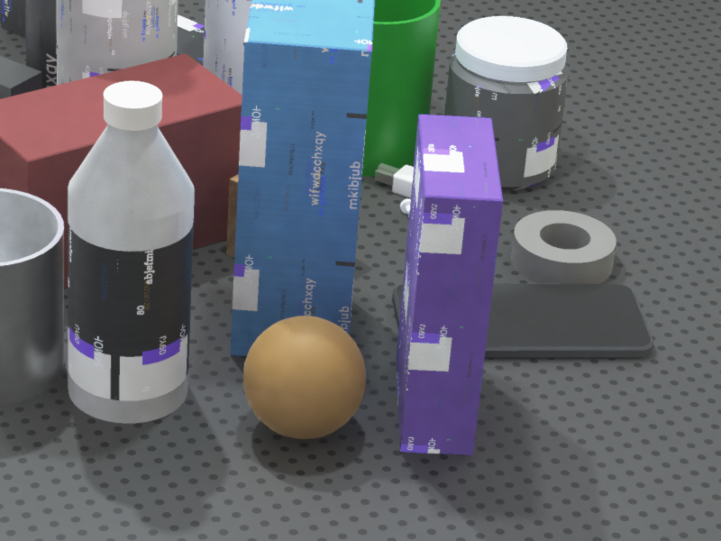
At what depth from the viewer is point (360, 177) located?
3.966ft

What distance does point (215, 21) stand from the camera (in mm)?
1431

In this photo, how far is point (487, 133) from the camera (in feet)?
3.876

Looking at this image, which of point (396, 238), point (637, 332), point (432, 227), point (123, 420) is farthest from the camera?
point (396, 238)

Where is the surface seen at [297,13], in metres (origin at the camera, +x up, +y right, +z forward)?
(0.139, -0.034, 1.200)

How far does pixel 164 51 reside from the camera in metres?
1.387

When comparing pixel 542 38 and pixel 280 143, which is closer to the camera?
pixel 280 143

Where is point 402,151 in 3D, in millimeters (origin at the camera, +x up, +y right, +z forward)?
(79, 28, 1462)

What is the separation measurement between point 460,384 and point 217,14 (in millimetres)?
364

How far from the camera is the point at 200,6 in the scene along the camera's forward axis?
166.9 centimetres

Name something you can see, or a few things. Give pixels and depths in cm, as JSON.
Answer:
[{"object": "jar", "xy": [512, 92], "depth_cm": 141.7}, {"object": "ball", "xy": [304, 377], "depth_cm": 116.7}]

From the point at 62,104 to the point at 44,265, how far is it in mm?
164

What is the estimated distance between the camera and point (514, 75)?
141.3 cm

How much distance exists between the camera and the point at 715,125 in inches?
61.45

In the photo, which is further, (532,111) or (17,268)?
(532,111)

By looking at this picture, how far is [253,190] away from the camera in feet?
3.986

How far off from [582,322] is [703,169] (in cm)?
23.8

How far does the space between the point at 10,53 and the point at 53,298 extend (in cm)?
41.8
